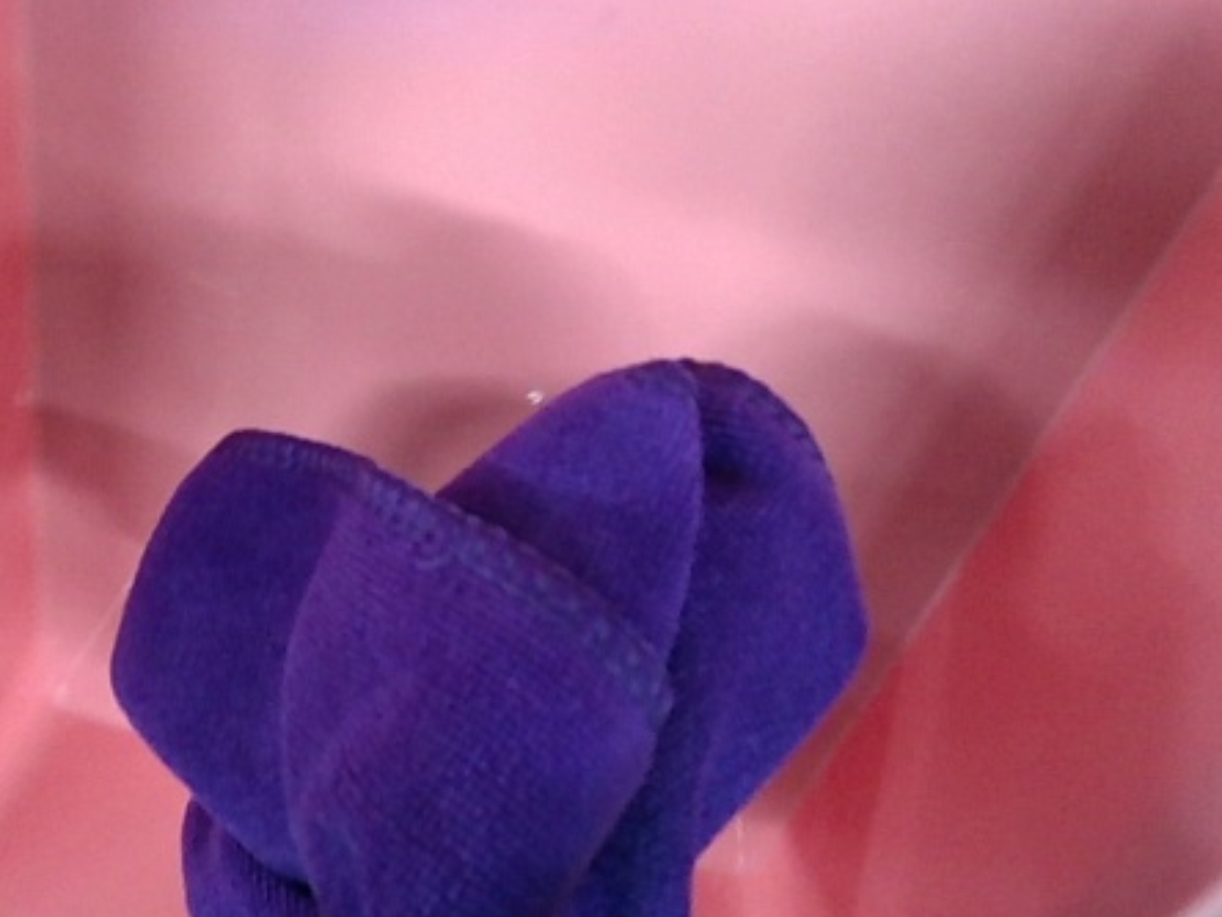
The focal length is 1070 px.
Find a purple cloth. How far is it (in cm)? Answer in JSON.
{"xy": [466, 720], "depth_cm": 10.9}
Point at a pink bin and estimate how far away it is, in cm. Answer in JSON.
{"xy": [56, 163], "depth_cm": 21.0}
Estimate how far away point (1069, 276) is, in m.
0.204
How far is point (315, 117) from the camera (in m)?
0.200
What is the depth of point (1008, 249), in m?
0.202
